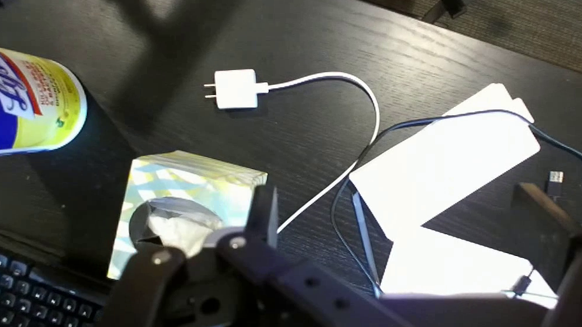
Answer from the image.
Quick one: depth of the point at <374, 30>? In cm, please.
The range from the camera to the point at <374, 30> is 50.4 centimetres.
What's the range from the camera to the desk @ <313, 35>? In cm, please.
From the lens, the desk @ <313, 35> is about 50.9 centimetres away.
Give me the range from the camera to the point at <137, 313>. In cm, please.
The depth of the point at <137, 313> is 9.0 centimetres.
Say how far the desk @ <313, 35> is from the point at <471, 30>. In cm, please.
The real-world distance between the desk @ <313, 35> and the point at <471, 30> is approximately 89.0 centimetres.
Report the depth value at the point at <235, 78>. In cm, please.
The z-distance from the camera to the point at <235, 78> is 49.8 centimetres.
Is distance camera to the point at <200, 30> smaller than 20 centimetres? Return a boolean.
False
